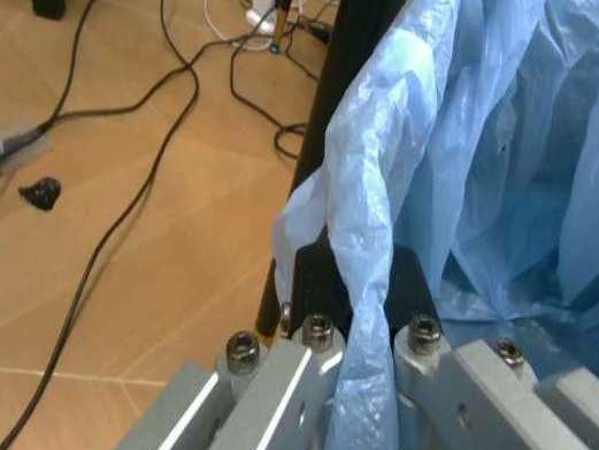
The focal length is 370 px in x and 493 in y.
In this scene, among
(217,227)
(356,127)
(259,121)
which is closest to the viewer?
(356,127)

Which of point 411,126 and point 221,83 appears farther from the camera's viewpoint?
point 221,83

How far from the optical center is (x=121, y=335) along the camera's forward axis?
526 mm

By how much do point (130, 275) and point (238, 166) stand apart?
0.899ft

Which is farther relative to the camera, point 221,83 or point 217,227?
point 221,83

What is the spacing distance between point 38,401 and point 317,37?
39.64 inches

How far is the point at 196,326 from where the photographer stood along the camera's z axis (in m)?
0.56

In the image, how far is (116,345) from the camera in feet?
1.70

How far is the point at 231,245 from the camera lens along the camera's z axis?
0.65 metres

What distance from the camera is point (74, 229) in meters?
0.60

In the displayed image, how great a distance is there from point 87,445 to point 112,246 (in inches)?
9.06

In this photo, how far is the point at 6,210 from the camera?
0.59 metres

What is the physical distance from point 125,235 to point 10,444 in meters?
0.26

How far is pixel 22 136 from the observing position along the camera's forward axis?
665 mm

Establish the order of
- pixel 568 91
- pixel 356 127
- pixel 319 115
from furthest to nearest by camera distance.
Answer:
pixel 319 115 > pixel 568 91 > pixel 356 127

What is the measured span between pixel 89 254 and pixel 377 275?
0.59 m

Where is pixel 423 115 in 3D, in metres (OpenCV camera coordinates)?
(0.041, -0.026, 0.119)

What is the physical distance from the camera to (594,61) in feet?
0.47

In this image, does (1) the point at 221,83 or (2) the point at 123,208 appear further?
(1) the point at 221,83

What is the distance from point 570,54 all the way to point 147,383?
515mm

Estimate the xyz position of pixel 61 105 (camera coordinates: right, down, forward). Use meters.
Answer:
(-0.455, -0.172, 0.744)

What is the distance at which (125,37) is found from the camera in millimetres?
923

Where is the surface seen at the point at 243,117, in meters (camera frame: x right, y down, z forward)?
(-0.124, -0.181, 0.858)
